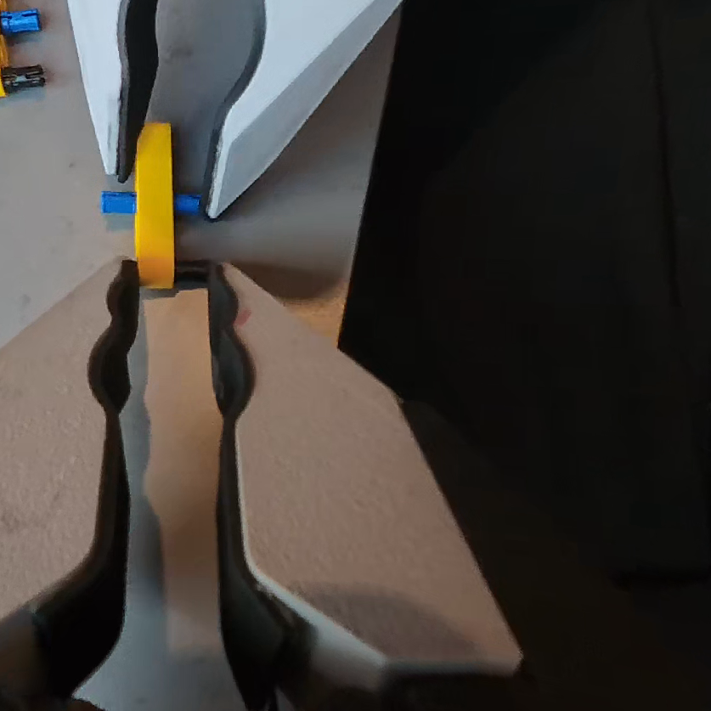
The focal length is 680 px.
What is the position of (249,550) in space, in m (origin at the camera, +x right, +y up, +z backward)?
(-0.013, -0.021, -0.074)

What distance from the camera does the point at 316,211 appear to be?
159 mm

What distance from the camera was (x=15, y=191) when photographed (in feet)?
0.482

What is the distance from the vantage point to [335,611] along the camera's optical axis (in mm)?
70

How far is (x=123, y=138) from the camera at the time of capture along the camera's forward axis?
136 millimetres

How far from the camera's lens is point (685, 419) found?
0.845ft

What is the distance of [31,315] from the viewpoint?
0.142m

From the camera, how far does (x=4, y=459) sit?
0.252 ft

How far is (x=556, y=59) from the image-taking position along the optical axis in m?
0.266

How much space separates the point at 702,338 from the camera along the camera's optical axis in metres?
0.267
